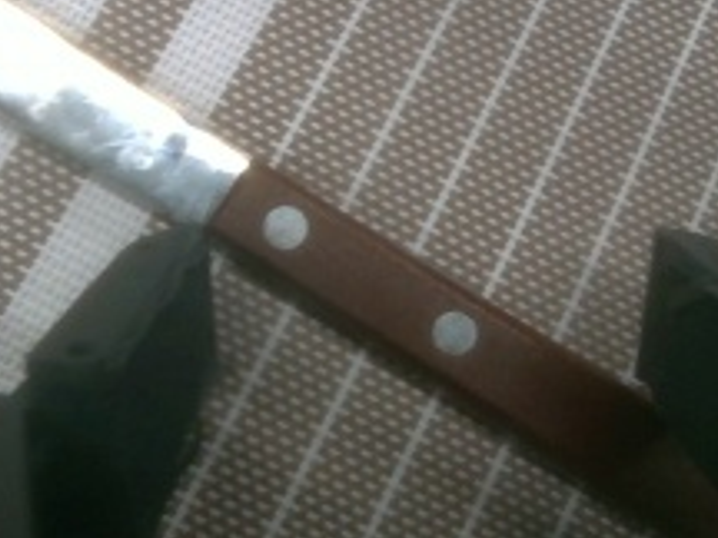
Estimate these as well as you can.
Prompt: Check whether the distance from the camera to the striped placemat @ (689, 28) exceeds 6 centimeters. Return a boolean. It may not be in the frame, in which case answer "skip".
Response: true

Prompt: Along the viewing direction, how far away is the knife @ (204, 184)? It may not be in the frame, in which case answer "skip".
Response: 10.7 centimeters

